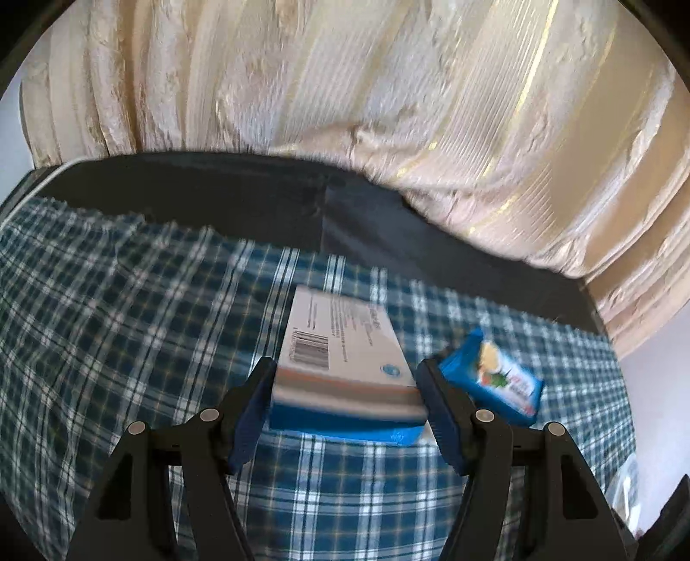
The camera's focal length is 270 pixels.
Input: How far from the spot at [177, 169] is the spot at [268, 273] in mm?
Output: Just about 188 millimetres.
Input: How far from the spot at [548, 384] is the spot at [487, 309] in mm?
Output: Just about 116 millimetres.
Input: How far from the spot at [451, 231] is the spot at [357, 127] in mm?
Output: Just about 165 millimetres.
Input: What distance separates the spot at [487, 309] from the camera in mm?
Output: Depth: 249 millimetres.
Input: What is the depth value of the spot at [548, 384] in mm?
Output: Depth: 213 millimetres.
Input: Seen from the camera, which is farther off, the spot at [357, 127] or the spot at [268, 273]?
Output: The spot at [357, 127] is farther.
